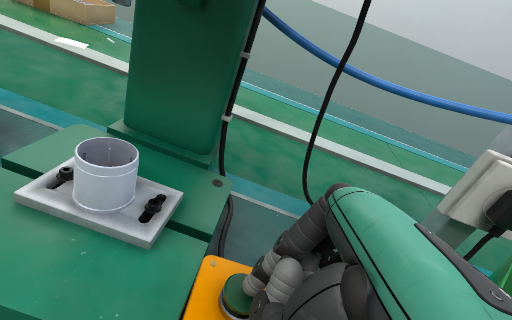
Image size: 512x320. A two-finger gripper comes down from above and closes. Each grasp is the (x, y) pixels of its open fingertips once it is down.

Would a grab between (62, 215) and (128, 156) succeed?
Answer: Yes

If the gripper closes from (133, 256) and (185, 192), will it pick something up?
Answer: No

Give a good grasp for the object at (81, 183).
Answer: [[40, 174], [163, 178]]

